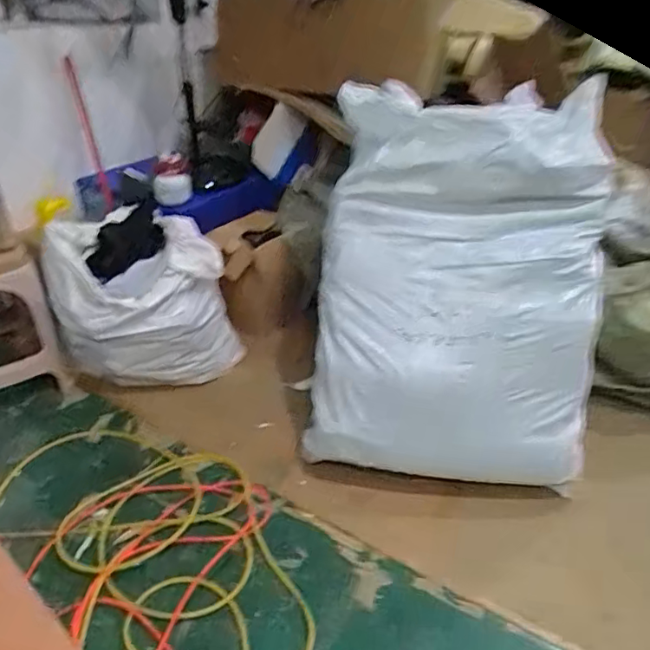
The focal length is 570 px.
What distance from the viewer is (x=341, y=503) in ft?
4.619

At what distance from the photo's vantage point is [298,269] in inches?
74.33

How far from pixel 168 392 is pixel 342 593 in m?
0.818

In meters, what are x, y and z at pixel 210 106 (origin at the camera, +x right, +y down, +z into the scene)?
(-0.414, -0.790, 2.042)

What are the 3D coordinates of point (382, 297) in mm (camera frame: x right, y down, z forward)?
(141, -67, 1389)

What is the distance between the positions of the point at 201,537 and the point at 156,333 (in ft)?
2.026

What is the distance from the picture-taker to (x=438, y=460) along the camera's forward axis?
1.432 m

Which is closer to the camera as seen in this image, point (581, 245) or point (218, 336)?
point (581, 245)

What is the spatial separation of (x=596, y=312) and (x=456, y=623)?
776mm

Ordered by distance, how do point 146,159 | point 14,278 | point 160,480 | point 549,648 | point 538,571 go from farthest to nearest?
1. point 146,159
2. point 14,278
3. point 160,480
4. point 538,571
5. point 549,648

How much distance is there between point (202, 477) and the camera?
144.9 cm

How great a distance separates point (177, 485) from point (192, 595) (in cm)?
30.7

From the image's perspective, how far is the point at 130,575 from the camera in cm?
119.5

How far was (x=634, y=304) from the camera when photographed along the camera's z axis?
1.787 meters

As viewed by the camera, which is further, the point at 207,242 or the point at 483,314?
the point at 207,242

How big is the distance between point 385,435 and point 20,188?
1.249 metres

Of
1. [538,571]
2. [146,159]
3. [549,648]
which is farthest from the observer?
[146,159]

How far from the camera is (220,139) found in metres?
2.128

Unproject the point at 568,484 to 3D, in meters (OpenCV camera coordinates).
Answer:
(0.616, 0.405, 1.434)

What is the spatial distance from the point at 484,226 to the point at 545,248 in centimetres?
15.8

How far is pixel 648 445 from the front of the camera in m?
1.648

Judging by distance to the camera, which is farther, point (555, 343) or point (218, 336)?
point (218, 336)

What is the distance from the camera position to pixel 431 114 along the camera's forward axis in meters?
1.332
